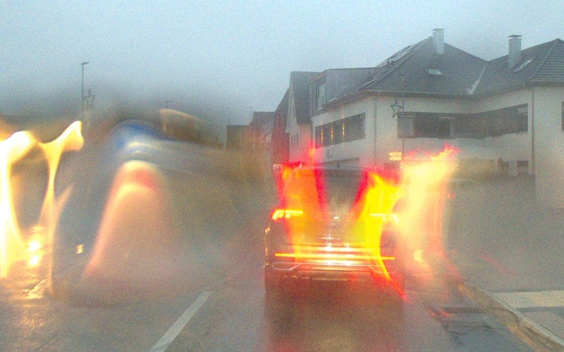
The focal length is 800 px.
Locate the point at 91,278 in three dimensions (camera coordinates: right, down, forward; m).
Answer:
(-2.59, 1.34, 11.19)

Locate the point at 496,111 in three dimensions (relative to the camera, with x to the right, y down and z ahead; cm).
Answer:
(1454, -417, 5347)

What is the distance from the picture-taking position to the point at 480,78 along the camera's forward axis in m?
58.2

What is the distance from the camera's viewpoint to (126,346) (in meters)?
7.38

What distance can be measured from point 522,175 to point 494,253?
34.6 metres

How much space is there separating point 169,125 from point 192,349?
4.35m

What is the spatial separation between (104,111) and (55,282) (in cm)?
226

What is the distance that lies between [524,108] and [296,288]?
43130 millimetres

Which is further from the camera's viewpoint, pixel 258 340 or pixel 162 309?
pixel 162 309

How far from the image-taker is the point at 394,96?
2149 inches

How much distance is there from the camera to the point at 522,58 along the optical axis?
53682 mm

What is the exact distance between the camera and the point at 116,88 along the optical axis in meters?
10.9

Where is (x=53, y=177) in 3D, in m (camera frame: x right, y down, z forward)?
(-7.69, 0.03, 27.74)

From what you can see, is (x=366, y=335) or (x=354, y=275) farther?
(x=354, y=275)

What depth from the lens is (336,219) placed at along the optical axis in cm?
952

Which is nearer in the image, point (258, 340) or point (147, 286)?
point (258, 340)

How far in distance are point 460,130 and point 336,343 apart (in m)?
48.3

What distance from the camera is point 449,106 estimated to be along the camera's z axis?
55711mm

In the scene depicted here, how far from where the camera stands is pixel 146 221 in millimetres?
10897

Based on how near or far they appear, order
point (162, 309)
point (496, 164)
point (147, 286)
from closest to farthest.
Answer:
point (162, 309) < point (147, 286) < point (496, 164)

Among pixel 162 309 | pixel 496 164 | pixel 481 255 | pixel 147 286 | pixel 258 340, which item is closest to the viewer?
pixel 258 340

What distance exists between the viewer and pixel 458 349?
7.10m

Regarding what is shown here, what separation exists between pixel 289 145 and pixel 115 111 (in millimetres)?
61959
